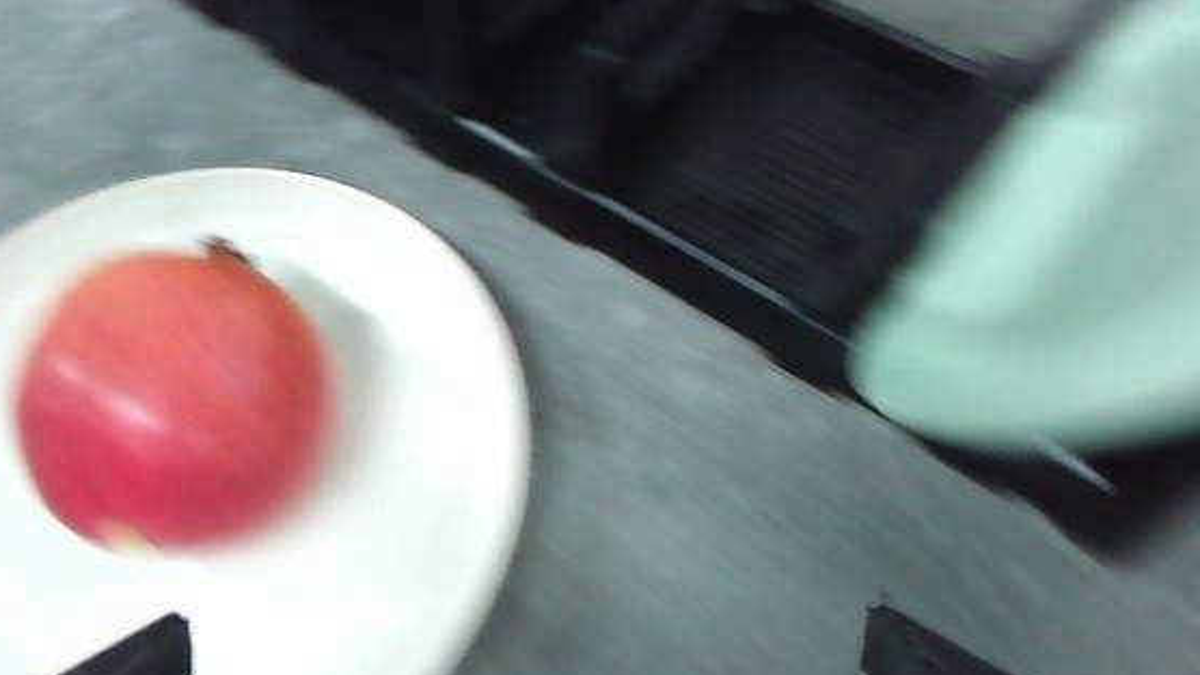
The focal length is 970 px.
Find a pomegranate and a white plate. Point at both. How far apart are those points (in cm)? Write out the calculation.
Pomegranate: pixel (175, 391), depth ≈ 21.5 cm
White plate: pixel (333, 622), depth ≈ 26.5 cm
Offset in the image plane ≈ 6.7 cm
Depth offset = 26.5 − 21.5 = 5.0 cm
Distance = √(offset in the image plane² + depth offset²) = √(6.7² + 5.0²) = 8.4 cm
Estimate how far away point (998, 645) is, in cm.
24.6
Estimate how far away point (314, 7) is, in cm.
33.5
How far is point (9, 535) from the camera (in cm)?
29.1
